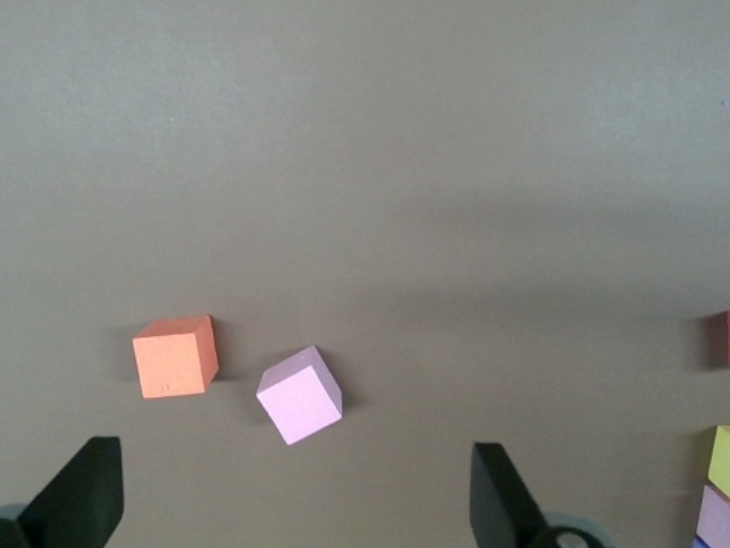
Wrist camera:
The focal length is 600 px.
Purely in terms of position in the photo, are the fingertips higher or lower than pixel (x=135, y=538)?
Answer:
Higher
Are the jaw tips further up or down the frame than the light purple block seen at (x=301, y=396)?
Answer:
Down
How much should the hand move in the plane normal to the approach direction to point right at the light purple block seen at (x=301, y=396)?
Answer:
Left 2.2 cm, then down 11.0 cm
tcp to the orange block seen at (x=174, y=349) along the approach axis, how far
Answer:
About 38.4 cm
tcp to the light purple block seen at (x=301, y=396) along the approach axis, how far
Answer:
About 38.5 cm
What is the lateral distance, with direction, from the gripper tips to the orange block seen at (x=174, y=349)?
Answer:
Left 14.0 cm
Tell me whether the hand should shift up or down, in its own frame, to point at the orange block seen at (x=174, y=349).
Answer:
Down
